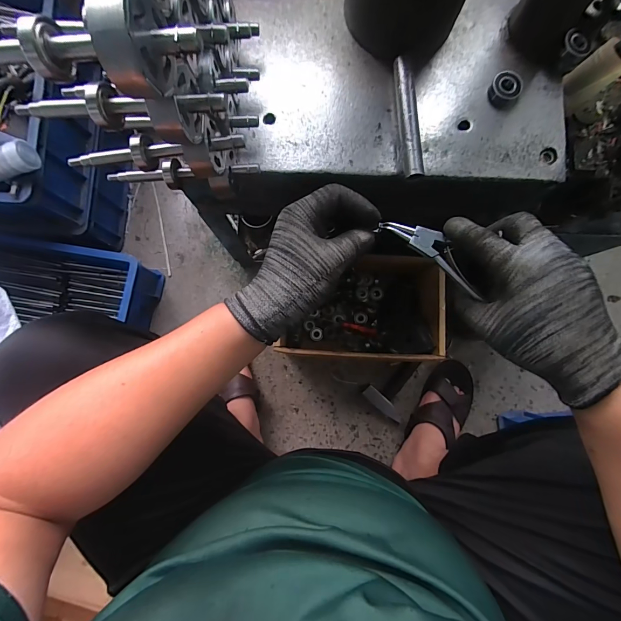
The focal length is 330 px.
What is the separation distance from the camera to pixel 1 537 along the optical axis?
0.214 m

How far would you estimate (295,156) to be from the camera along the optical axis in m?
0.378

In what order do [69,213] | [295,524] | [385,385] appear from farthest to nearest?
1. [385,385]
2. [69,213]
3. [295,524]

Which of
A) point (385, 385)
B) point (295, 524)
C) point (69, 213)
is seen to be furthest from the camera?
point (385, 385)

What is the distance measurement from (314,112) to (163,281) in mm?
579

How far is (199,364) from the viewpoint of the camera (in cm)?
27.8

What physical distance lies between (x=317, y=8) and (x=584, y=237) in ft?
1.848

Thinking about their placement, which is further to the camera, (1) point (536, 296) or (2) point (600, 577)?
(2) point (600, 577)

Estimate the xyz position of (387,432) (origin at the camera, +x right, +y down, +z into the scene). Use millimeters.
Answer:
(185, 292, 796)

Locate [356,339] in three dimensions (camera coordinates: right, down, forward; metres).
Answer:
(0.107, 0.068, 0.771)

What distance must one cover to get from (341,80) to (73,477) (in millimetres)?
468

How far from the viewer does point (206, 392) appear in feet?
0.980

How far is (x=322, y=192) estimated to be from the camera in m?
0.294

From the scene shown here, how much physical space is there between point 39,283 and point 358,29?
32.15 inches

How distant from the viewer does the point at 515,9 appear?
1.277 ft

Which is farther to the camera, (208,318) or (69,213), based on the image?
(69,213)

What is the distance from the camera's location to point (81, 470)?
0.246m

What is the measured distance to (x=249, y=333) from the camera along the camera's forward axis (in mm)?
286

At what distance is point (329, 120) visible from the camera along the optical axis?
0.384 metres

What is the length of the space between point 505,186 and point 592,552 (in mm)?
379

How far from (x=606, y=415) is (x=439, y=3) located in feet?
1.311

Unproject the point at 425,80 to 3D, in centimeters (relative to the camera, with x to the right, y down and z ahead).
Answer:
(13.5, -27.0, 39.1)

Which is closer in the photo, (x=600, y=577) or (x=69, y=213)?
(x=600, y=577)
